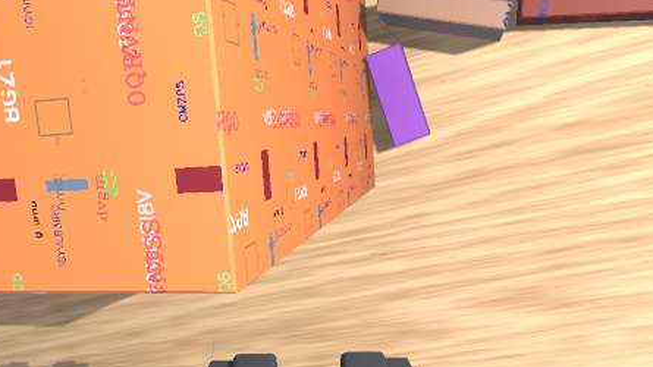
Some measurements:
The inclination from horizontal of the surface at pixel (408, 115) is 0 deg.
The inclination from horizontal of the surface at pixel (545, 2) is 0 deg.
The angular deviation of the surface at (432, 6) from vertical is 90 deg.
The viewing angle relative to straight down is 14 deg.
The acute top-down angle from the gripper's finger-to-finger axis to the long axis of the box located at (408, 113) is 72 deg.
